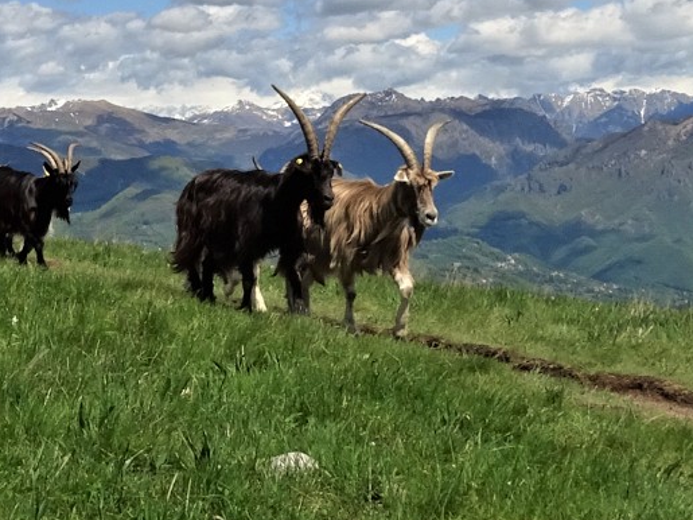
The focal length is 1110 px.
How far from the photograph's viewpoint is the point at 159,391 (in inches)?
350

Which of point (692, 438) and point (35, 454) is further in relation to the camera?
point (692, 438)

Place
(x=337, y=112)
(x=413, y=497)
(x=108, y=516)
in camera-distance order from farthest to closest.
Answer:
(x=337, y=112) > (x=413, y=497) > (x=108, y=516)

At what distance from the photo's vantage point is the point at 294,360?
10.7 metres

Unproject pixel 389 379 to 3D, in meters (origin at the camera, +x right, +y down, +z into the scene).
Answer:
(0.39, 1.12, 10.48)

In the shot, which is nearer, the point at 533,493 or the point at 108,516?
the point at 108,516

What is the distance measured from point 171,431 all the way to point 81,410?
646mm

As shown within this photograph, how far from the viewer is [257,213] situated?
18507 millimetres

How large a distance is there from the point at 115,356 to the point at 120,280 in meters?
8.13

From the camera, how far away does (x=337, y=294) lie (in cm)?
2529

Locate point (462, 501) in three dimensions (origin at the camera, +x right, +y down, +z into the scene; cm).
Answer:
(73, 155, 722)

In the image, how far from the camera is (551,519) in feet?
23.2

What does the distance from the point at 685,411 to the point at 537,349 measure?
4.19 meters

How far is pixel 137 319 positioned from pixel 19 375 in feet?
10.2

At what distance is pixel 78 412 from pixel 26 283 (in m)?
5.23

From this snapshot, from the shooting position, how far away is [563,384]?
13.9m

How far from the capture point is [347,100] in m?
17.4

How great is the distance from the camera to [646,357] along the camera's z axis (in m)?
18.3

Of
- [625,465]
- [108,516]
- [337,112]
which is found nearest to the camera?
[108,516]

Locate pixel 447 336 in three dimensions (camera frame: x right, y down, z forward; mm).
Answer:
(1727, 1327, 19574)

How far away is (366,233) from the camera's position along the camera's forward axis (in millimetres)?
19786

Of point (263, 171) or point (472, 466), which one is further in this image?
point (263, 171)

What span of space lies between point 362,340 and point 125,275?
945 centimetres
